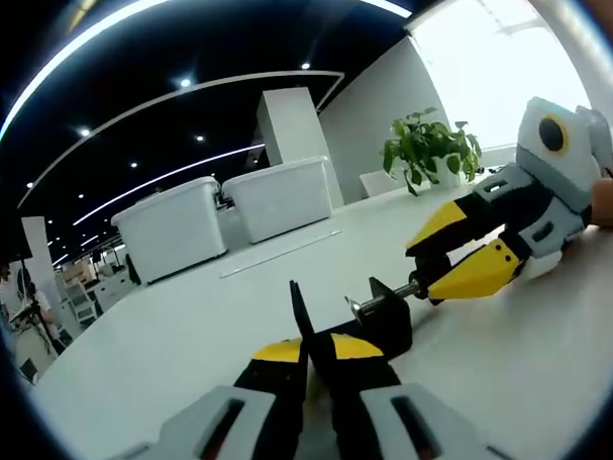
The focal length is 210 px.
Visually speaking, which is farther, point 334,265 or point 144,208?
point 144,208

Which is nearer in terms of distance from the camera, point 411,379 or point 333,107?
point 411,379

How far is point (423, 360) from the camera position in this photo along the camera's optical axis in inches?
3.47

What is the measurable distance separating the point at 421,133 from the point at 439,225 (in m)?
0.728

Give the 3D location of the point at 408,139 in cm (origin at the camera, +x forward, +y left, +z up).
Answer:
(64.7, -35.8, 32.7)

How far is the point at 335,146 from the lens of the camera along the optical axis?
13.097 ft

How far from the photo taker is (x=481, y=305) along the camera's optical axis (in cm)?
10.3

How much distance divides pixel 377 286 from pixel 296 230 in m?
0.679

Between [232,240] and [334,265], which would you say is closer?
[334,265]

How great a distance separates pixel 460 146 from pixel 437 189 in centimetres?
19.9

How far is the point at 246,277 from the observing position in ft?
1.221

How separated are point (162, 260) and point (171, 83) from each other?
2.664 metres

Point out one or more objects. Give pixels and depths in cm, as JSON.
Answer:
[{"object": "black clamp", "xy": [377, 328], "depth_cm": 10.4}, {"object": "white desk", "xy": [171, 343], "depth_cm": 18.5}]

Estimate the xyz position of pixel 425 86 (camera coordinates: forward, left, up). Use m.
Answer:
(1.806, -1.379, 1.725)

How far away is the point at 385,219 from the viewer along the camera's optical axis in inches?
18.85

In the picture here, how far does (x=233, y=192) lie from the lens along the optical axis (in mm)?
697

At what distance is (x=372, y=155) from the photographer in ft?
10.375

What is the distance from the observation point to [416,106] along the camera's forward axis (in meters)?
2.065
